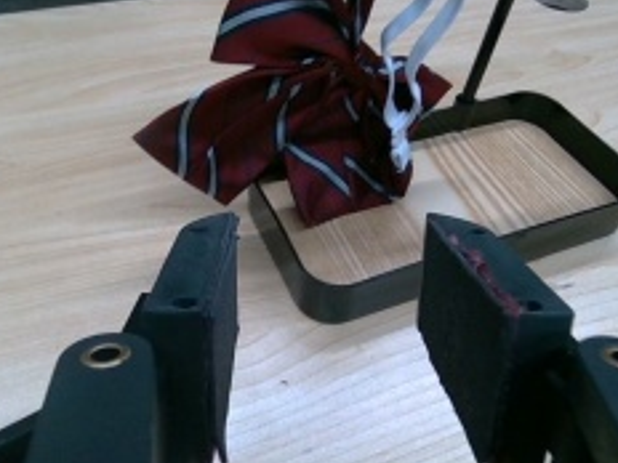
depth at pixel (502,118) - 14.5 in.
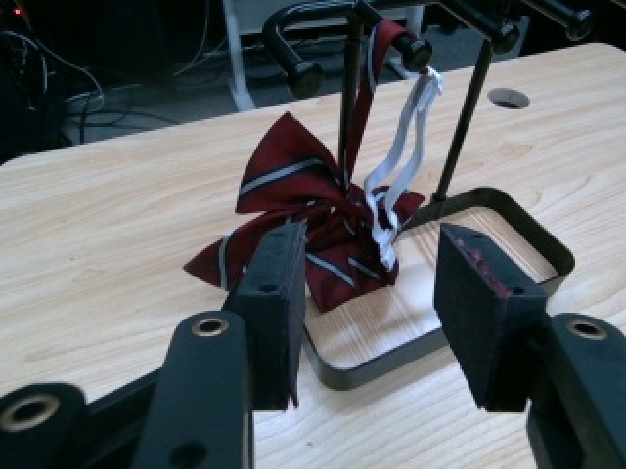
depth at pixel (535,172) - 15.9 in.
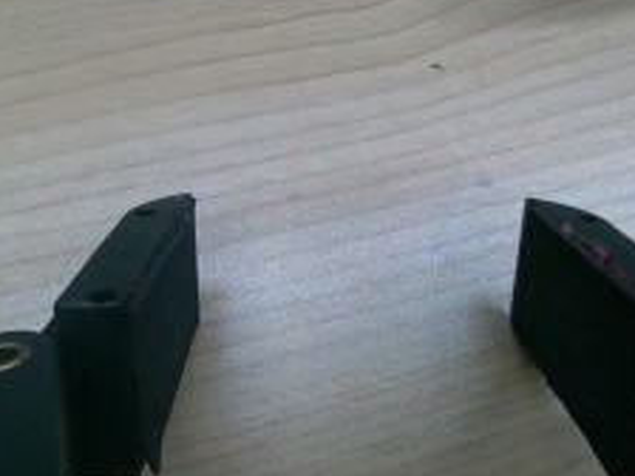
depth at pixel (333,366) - 4.1 in.
